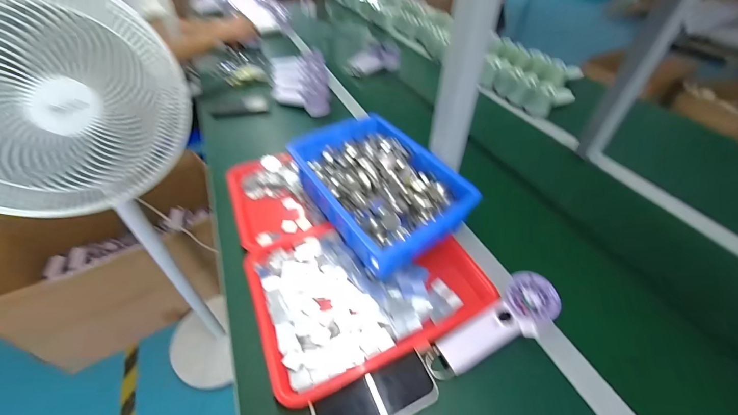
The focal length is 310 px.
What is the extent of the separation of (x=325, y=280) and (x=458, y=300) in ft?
0.686

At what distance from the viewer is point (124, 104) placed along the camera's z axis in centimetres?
49.6

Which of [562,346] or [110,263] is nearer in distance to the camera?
[562,346]

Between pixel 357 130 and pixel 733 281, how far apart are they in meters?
0.758

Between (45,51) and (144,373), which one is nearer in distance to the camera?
(45,51)

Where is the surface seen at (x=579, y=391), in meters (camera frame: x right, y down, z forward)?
(0.267, 0.232, 0.392)

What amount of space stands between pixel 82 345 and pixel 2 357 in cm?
65.2

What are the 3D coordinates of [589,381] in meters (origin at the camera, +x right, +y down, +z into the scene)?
(0.280, 0.220, 0.393)

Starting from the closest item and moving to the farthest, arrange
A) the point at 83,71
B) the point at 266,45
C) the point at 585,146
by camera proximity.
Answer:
the point at 83,71 < the point at 585,146 < the point at 266,45

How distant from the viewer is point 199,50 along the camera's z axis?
47.91 inches

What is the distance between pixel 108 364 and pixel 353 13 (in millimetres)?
2403

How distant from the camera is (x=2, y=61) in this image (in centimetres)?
38.3

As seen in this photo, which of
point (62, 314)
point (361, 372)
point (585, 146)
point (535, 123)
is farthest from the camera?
point (62, 314)

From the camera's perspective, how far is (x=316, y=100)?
2.799ft

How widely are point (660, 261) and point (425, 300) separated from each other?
1.893ft

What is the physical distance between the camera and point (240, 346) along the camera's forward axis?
16.85 inches

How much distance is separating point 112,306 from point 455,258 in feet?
3.978

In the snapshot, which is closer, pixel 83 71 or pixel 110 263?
pixel 83 71

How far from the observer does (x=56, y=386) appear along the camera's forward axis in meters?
1.472

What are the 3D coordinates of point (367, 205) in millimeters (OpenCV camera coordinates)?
(-3, -3, 535)

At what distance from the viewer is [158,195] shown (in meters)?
1.253

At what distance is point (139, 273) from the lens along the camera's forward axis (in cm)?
111.6

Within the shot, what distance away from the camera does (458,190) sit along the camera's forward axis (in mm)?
509
